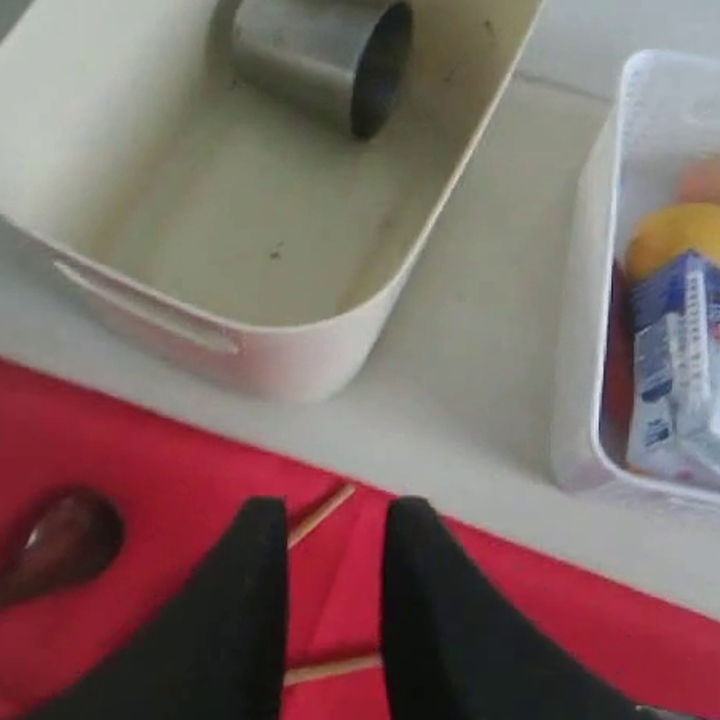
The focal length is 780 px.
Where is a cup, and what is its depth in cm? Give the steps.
Position in the image: (320, 47)
Edges: (228, 47), (405, 73)
Span in pixels = sqrt((405 - 228)^2 + (73 - 47)^2) = 179 px
True span ≈ 10.0 cm
Distance = focal length * true span / span in pixels = 780 * 10.0 / 179 = 43.6 cm
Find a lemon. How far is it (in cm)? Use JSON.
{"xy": [695, 241], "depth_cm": 38.0}
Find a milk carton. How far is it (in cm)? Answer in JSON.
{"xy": [701, 367], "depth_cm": 31.6}
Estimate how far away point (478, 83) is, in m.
0.43
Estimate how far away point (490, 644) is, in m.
0.08
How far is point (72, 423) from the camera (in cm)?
38.9
